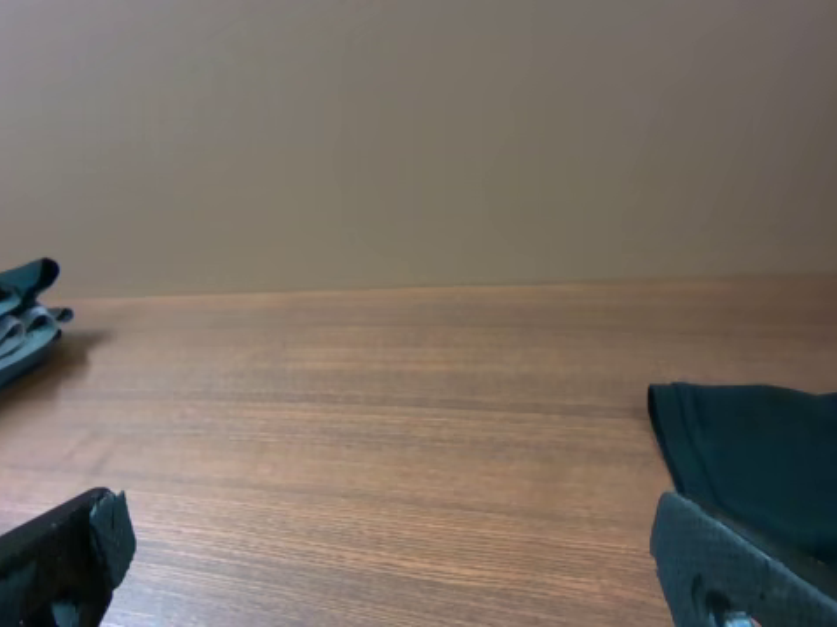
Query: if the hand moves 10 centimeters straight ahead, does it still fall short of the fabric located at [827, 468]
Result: yes
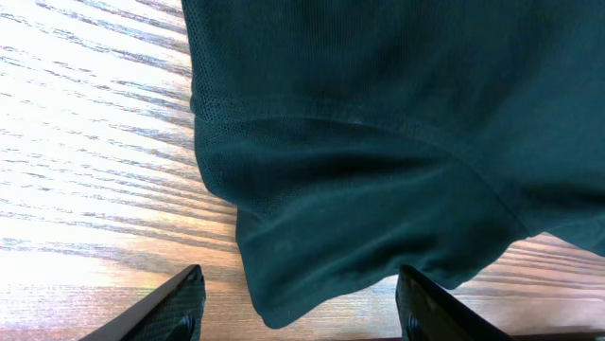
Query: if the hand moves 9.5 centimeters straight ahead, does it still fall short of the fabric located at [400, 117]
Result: no
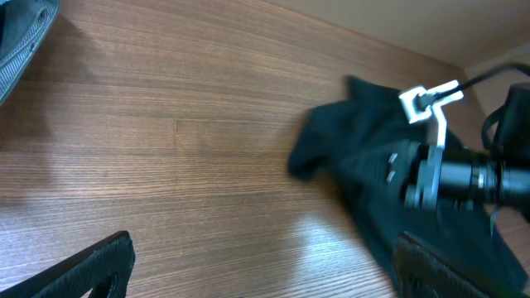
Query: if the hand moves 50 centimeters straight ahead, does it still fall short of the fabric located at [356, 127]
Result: no
